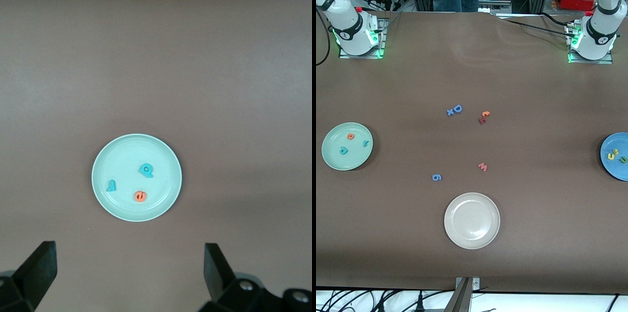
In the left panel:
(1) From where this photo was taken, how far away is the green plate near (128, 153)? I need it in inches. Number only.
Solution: 22.1
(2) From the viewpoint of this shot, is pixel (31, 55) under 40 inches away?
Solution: yes
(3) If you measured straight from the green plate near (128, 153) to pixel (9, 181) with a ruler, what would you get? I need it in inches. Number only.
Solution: 11.2
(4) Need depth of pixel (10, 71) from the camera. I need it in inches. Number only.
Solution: 21.1
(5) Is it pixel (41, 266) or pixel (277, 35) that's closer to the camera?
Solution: pixel (41, 266)
